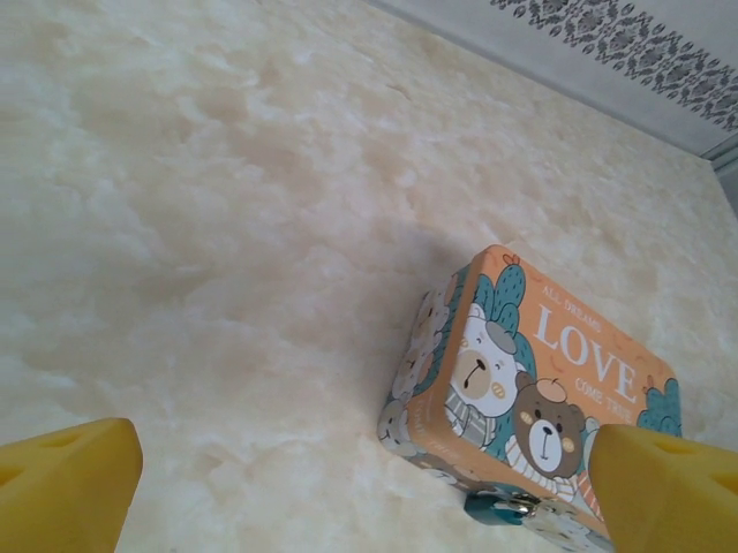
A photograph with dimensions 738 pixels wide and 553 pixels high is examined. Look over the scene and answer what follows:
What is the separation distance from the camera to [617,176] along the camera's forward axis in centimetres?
55.9

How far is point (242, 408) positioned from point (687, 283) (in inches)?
21.04

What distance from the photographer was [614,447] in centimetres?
8.7

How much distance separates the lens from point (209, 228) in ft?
0.925

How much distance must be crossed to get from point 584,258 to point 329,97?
29.2 centimetres

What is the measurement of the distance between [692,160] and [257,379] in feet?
2.500

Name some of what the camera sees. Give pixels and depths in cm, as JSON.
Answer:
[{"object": "small teal padlock", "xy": [498, 507], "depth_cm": 26.0}]

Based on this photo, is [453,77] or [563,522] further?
[453,77]

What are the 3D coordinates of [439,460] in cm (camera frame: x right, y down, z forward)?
(4.4, 10.0, 25.1)

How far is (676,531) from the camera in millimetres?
70

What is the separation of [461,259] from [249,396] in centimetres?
20.5

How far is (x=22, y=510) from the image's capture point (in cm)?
6.4

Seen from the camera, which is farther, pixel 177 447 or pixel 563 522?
pixel 563 522

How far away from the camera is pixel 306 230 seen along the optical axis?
314mm

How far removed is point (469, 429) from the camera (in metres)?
0.218

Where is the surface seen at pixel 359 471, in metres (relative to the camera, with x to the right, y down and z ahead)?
(-0.001, 0.110, 0.260)

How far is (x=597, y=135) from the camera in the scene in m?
0.582

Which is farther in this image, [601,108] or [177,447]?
[601,108]
